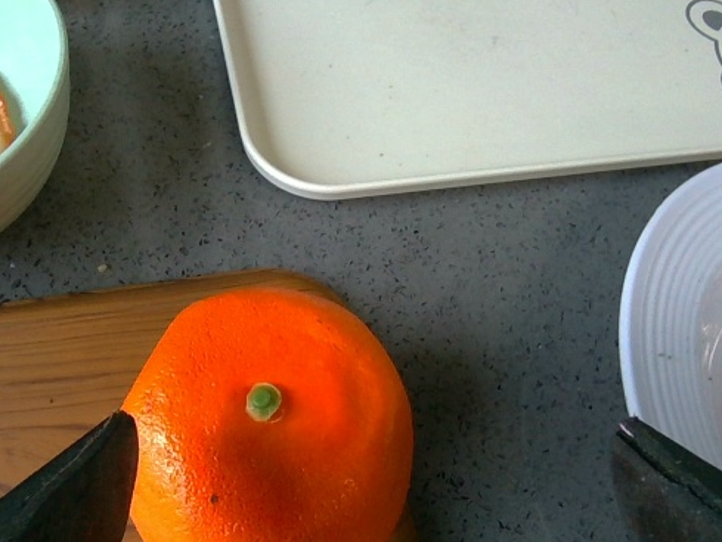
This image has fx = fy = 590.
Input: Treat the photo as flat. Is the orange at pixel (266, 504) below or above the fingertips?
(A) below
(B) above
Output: (A) below
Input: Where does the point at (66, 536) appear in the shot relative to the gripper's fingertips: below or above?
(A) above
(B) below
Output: (B) below
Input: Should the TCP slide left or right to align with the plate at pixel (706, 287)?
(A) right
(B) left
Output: (A) right
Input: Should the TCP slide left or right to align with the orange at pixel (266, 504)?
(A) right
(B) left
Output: (B) left
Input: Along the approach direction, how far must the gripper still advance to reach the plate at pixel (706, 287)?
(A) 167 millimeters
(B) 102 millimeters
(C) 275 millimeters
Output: (B) 102 millimeters
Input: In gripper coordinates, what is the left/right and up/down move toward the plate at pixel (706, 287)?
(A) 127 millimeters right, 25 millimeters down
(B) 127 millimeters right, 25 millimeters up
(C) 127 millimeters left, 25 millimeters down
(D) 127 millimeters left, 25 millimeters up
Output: (A) 127 millimeters right, 25 millimeters down
